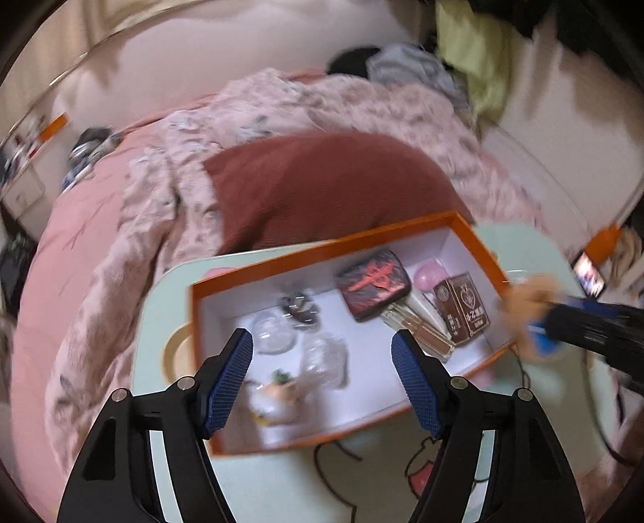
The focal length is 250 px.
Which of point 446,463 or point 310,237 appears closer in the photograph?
point 446,463

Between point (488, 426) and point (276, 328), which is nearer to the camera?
point (488, 426)

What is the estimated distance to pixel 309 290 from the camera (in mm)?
224

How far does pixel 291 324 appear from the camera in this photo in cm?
21.6

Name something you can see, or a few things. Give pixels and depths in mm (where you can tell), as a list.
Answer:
- clear bag [322,357]
- small figurine [278,386]
- maroon pillow [322,180]: 262 mm
- phone [589,273]
- orange box [322,250]: 191 mm
- plush [523,297]

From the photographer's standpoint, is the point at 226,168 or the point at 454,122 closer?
the point at 226,168

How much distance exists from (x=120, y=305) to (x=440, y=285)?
0.37 metres

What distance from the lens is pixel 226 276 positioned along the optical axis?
179 millimetres

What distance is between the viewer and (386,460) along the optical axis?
14.5 cm

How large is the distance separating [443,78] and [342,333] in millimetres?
1037

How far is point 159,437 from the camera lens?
152 millimetres

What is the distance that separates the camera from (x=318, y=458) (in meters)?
0.15

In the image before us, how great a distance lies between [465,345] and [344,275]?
0.414 feet

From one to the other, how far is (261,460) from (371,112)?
0.76 metres

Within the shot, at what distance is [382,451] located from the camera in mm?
149

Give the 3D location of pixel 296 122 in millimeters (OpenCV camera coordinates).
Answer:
(-47, -291, 427)

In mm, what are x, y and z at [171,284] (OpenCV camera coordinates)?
(-170, 17, 246)

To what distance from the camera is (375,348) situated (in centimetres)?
19.9
